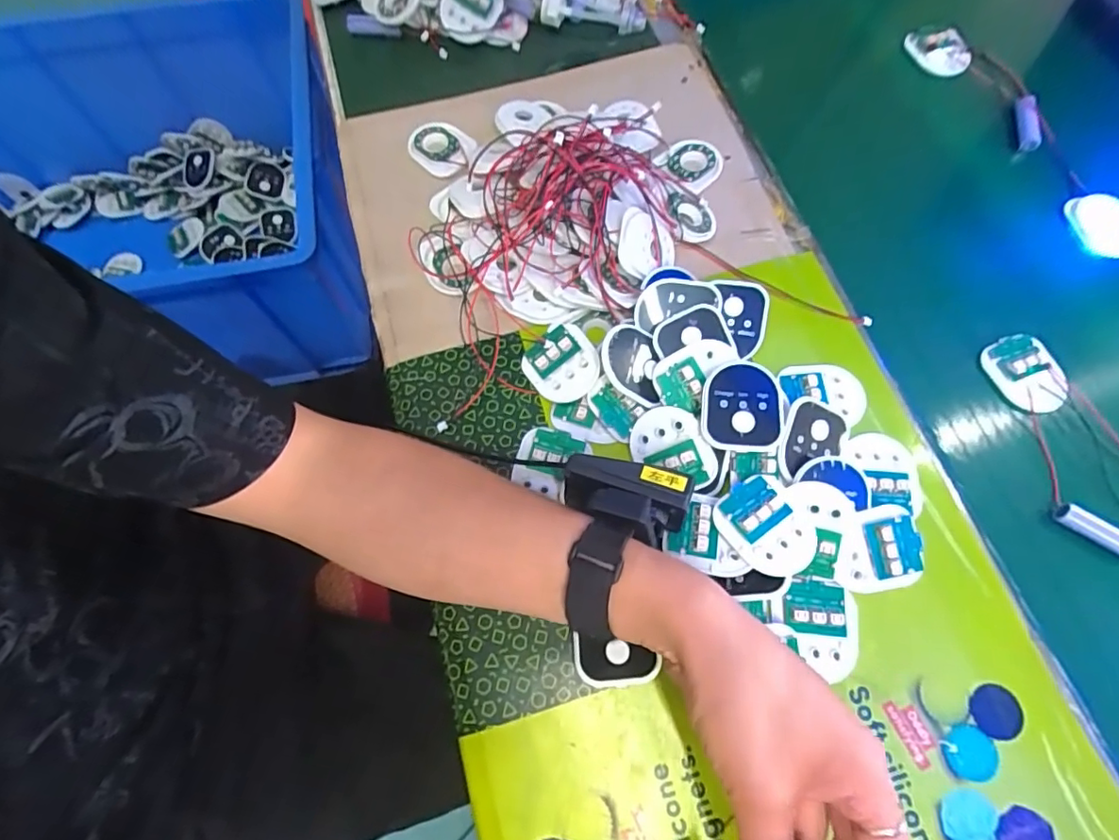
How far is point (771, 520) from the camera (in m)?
0.32
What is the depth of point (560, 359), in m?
0.38
